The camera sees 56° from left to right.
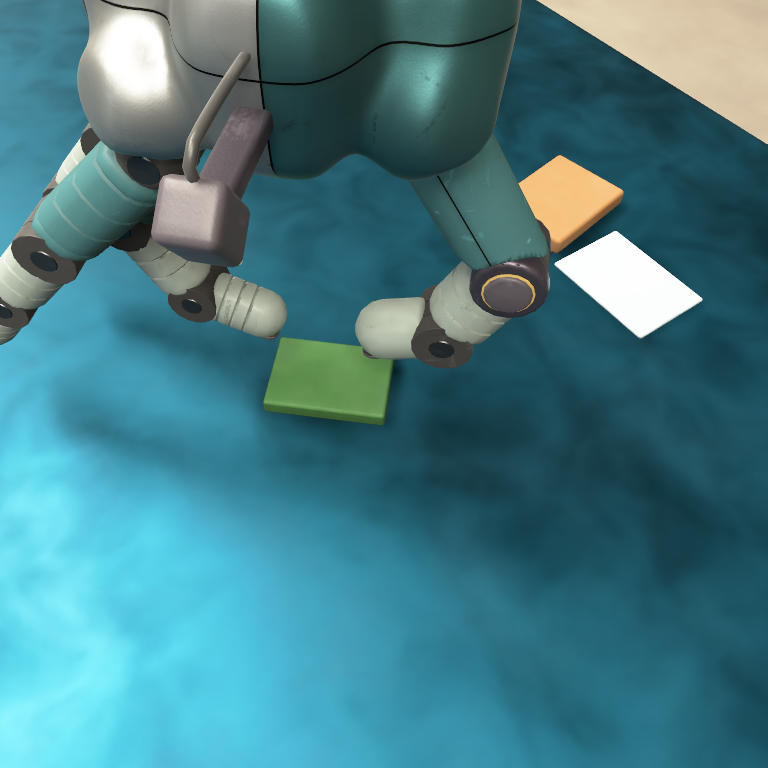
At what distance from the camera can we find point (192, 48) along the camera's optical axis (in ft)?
0.678

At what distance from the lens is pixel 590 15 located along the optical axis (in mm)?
2415

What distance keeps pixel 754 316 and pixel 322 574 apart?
0.326 metres

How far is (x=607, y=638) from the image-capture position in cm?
34.9

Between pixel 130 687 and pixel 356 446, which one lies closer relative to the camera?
pixel 130 687

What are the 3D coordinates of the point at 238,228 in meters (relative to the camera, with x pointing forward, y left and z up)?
(0.193, 0.039, 0.041)

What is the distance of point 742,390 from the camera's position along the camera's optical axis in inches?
17.31

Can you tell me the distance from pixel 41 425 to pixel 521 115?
43.7 cm

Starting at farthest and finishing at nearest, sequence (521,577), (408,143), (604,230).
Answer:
(604,230) → (521,577) → (408,143)

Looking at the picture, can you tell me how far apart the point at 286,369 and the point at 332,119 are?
21.8cm

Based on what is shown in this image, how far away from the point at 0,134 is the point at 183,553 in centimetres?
39.5

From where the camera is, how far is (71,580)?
0.358 meters

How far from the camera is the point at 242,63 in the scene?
19.8 cm

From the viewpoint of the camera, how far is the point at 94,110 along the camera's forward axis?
23.8 cm

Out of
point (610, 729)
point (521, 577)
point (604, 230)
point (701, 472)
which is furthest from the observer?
point (604, 230)

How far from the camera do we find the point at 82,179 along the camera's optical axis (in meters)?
0.270

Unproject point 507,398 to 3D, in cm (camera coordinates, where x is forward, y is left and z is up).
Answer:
(43.1, -7.3, -0.9)

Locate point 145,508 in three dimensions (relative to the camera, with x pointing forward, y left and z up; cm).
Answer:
(38.2, 12.5, -6.5)

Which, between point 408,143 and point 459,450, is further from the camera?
point 459,450

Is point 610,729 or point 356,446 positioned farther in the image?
point 356,446

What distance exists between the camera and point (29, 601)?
1.152 ft

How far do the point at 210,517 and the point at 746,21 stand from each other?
273.3 cm

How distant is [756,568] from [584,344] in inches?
6.30
